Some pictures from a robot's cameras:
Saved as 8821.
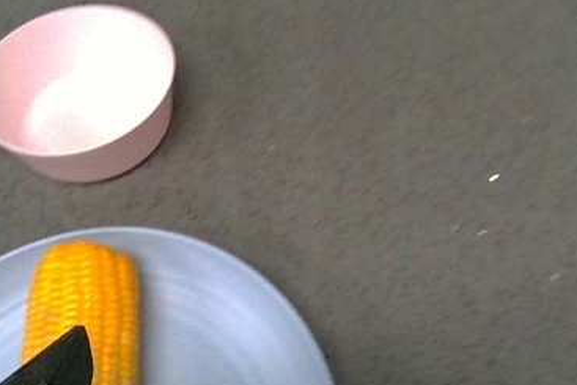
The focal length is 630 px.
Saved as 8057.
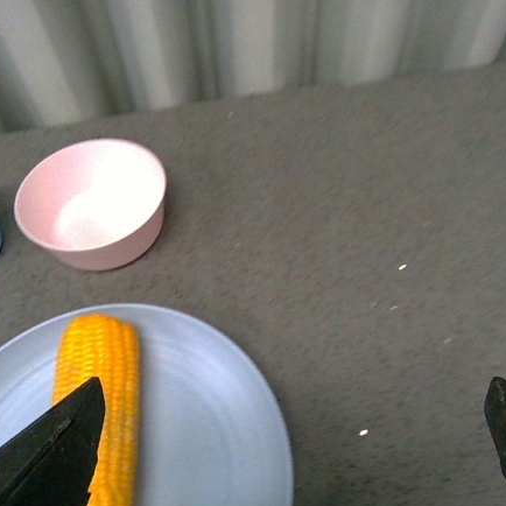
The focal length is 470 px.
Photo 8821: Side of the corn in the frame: left.
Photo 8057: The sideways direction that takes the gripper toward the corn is left.
